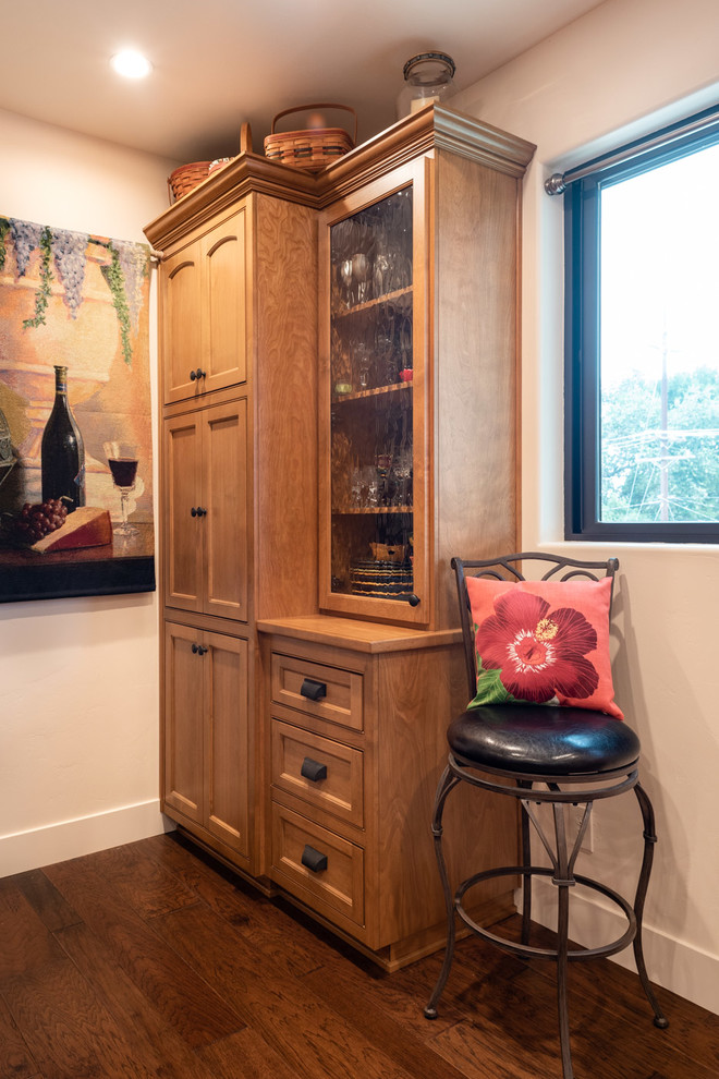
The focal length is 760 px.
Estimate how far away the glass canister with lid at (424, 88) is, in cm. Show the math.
Endpoints: (419, 54), (419, 109)
Actual size ≈ 16.3 cm
Size in the image = 109 − 54 = 55 px
Distance = focal length × actual size ÷ size in the image = 760 × 16.3 ÷ 55 = 225.2 cm
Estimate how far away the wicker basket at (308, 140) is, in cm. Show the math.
Endpoints: (264, 139), (356, 139)
Actual size ≈ 29.3 cm
Size in the image = 356 − 264 = 92 px
Distance = focal length × actual size ÷ size in the image = 760 × 29.3 ÷ 92 = 242.0 cm
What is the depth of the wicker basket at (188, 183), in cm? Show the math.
Endpoints: (169, 193), (211, 162)
Actual size ≈ 18.4 cm
Size in the image = √((211 − 169)² + (193 − 162)²) = 52 px
Distance = focal length × actual size ÷ size in the image = 760 × 18.4 ÷ 52 = 268.9 cm
